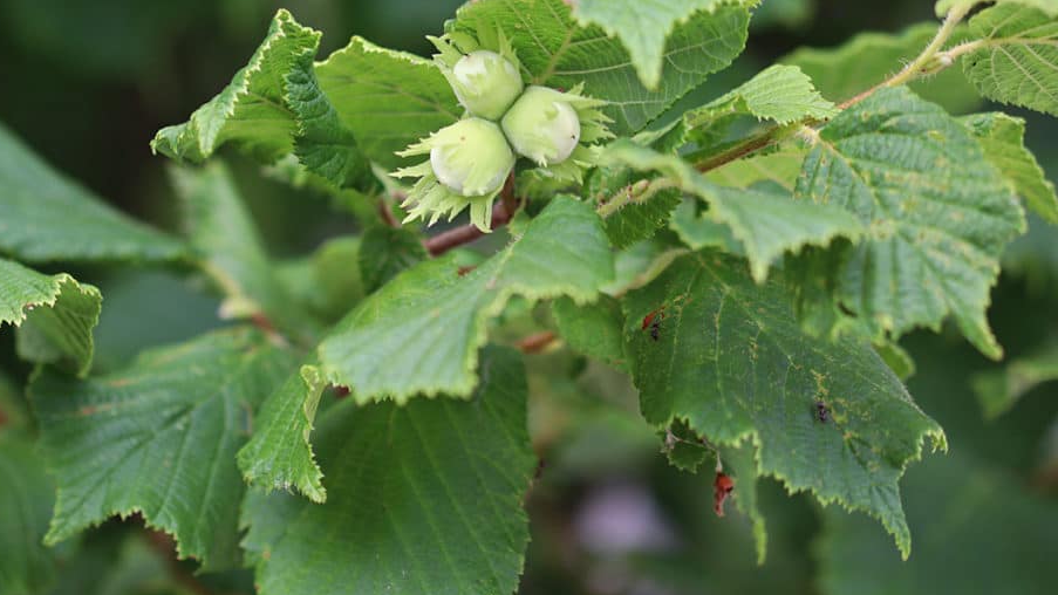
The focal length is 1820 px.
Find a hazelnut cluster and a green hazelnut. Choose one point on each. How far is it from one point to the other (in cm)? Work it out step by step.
Hazelnut cluster: at (496, 132), depth ≈ 33.6 cm
Green hazelnut: at (470, 157), depth ≈ 33.2 cm
Offset across the image ≈ 0.7 cm
Depth offset = 33.6 − 33.2 = 0.4 cm
Distance = √(offset across the image² + depth offset²) = √(0.7² + 0.4²) = 0.8 cm
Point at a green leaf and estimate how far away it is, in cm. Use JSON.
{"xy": [773, 387], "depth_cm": 33.5}
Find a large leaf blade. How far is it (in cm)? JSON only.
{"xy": [16, 193], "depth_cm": 44.4}
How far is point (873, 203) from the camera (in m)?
0.32
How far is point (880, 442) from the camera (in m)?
0.33
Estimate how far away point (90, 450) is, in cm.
37.7
